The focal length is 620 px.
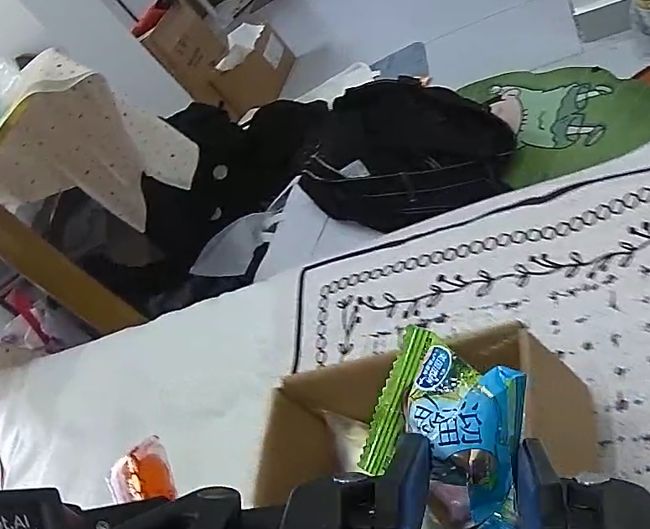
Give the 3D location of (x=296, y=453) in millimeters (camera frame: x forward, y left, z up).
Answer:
(350, 19, -108)

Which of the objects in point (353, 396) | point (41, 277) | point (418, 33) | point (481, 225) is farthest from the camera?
point (418, 33)

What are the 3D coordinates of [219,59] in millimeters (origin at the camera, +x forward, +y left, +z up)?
(2044, 385, 691)

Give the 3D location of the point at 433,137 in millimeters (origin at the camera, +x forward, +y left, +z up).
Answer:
(1124, -194, 235)

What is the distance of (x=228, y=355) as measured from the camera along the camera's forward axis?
574 millimetres

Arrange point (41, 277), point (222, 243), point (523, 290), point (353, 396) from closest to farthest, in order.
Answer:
point (353, 396), point (523, 290), point (41, 277), point (222, 243)

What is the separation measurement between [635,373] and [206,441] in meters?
0.365

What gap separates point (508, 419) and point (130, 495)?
159 millimetres

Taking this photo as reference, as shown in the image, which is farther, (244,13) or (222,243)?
(244,13)

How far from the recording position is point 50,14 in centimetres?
150.7

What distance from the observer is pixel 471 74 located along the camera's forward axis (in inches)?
57.02

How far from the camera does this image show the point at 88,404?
2.284 feet

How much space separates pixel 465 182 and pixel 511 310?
0.711 meters

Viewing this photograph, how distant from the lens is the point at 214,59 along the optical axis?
2.029m

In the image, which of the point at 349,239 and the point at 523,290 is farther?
the point at 349,239

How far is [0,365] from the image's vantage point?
0.942 meters

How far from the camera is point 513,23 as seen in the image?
1.478m

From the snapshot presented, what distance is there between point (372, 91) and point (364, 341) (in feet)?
2.652

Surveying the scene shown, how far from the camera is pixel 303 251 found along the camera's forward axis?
1.168 metres

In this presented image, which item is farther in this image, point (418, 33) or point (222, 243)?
point (418, 33)

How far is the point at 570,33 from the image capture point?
4.305ft

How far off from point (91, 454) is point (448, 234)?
0.458 metres

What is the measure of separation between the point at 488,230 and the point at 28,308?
1350mm
